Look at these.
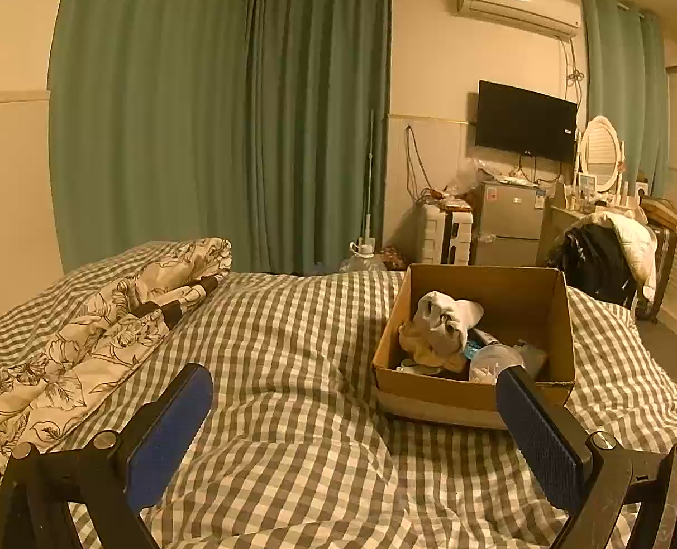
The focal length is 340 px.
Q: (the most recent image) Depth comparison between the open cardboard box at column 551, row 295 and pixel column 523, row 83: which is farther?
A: pixel column 523, row 83
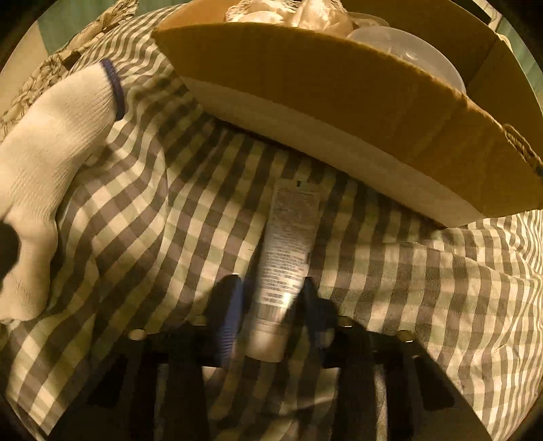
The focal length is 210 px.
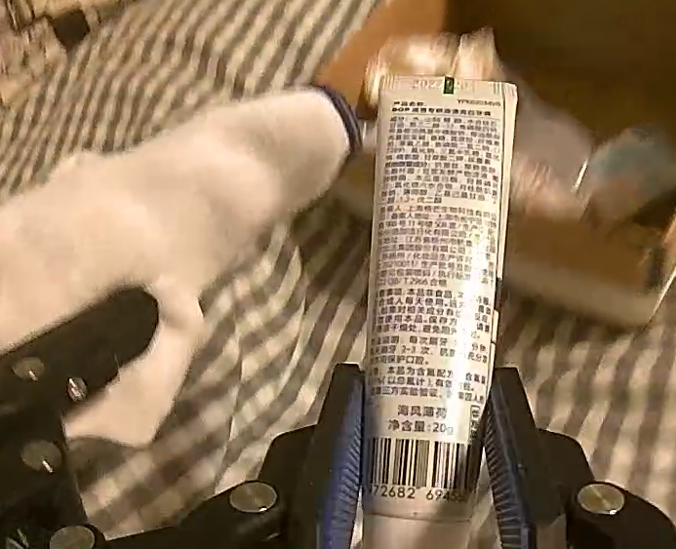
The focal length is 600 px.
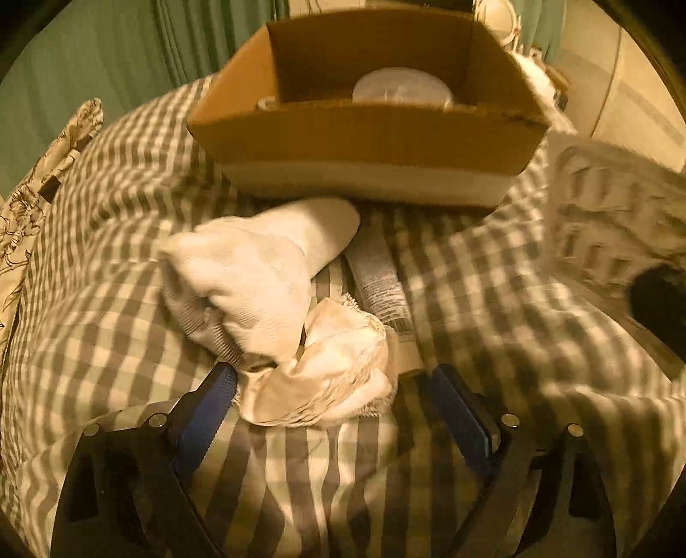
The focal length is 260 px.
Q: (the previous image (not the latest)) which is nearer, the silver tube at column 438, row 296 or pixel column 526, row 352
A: the silver tube at column 438, row 296
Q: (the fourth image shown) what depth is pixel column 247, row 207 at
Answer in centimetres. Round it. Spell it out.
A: twenty centimetres
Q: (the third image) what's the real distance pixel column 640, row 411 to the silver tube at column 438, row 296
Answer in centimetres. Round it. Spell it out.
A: nineteen centimetres
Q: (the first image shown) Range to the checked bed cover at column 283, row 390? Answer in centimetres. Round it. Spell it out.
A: thirty-eight centimetres
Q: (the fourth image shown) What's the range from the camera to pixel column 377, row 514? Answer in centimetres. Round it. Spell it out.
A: eight centimetres
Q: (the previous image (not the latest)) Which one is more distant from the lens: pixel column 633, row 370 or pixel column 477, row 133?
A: pixel column 633, row 370
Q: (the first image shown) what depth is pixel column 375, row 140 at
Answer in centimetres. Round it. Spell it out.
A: two hundred eight centimetres
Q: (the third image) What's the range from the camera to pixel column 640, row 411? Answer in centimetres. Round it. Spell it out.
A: twenty-four centimetres
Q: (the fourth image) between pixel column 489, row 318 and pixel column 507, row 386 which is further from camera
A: pixel column 489, row 318
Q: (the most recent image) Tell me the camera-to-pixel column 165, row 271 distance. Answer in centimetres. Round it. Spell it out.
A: nine centimetres
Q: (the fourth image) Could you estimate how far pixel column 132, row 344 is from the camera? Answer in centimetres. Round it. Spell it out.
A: ten centimetres
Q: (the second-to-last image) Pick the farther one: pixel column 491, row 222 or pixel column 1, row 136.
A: pixel column 1, row 136
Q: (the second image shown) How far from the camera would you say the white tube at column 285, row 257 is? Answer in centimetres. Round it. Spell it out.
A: eleven centimetres
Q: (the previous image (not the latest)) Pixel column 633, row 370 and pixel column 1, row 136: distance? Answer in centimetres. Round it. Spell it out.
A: fifty-two centimetres
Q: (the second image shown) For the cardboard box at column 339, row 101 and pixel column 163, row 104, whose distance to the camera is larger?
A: pixel column 163, row 104
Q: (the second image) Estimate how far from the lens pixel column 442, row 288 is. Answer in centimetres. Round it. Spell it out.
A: eight centimetres
